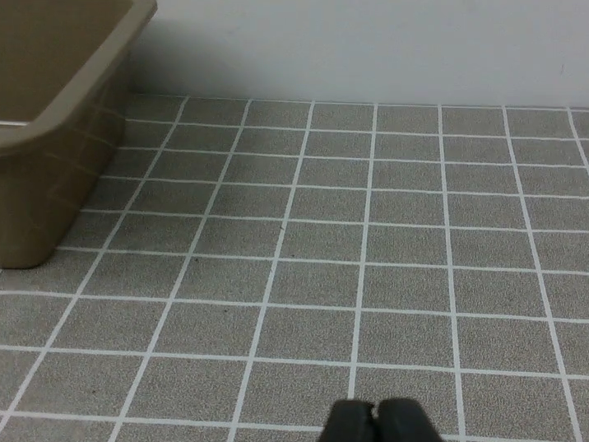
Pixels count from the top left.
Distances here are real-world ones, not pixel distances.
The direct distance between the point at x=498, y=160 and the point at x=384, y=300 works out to 6.6 inches.
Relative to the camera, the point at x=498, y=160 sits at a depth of 19.4 inches.
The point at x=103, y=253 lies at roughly 16.7 inches from the camera.
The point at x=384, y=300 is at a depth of 14.9 inches.
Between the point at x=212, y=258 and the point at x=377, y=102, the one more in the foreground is the point at x=212, y=258.
